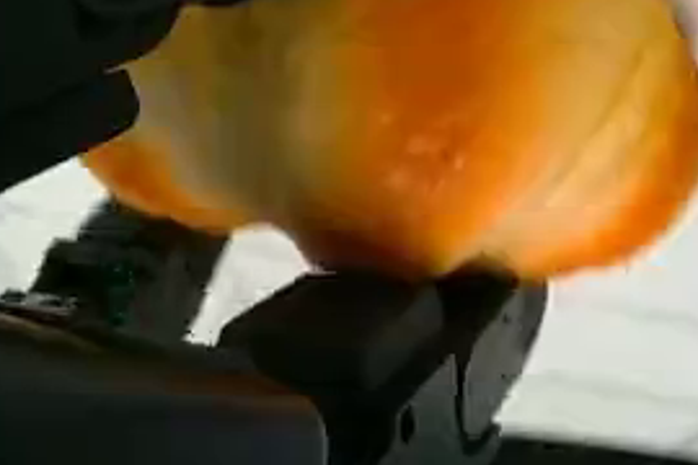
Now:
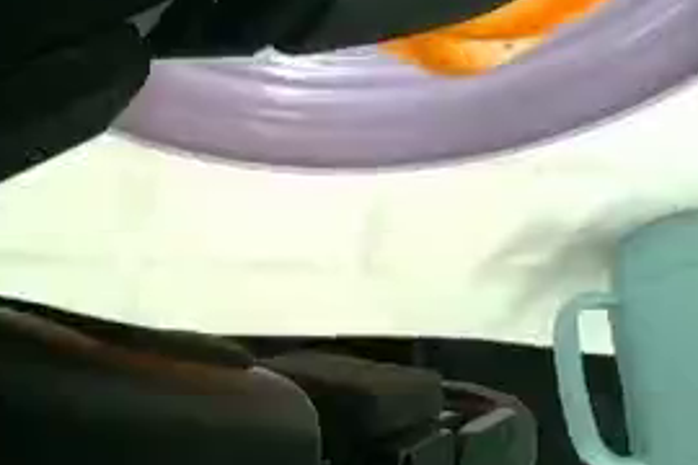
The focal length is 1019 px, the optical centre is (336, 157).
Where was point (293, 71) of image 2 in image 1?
out of view
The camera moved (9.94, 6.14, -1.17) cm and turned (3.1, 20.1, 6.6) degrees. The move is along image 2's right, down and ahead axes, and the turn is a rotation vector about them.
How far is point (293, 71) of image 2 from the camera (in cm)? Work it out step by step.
Same point in image 1: out of view, so can't triangulate
Estimated depth ≈ 27.3 cm
